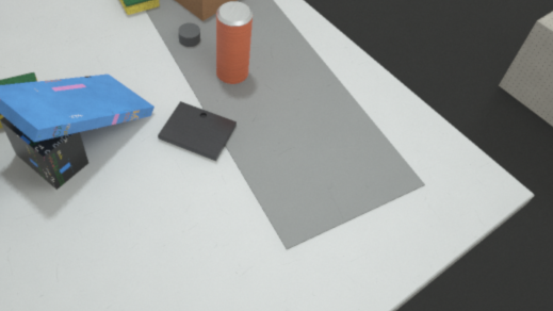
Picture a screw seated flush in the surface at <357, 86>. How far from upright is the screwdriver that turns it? 0°
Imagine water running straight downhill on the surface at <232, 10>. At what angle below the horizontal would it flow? 0°
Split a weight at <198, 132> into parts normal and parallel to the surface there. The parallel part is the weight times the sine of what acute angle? 0°
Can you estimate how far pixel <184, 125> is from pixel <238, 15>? 0.180 m
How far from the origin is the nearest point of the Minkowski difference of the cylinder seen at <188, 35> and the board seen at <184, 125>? 0.129 m
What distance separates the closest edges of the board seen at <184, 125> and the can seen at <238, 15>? 0.068 m
